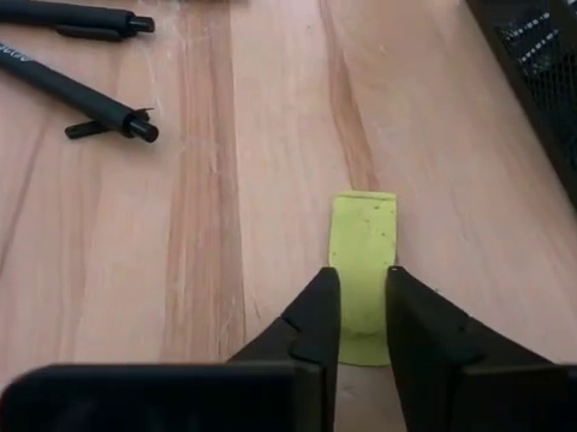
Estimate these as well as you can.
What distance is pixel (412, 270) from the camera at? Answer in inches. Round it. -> 4
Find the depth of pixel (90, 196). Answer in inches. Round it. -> 5
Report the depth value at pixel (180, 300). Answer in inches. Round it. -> 4
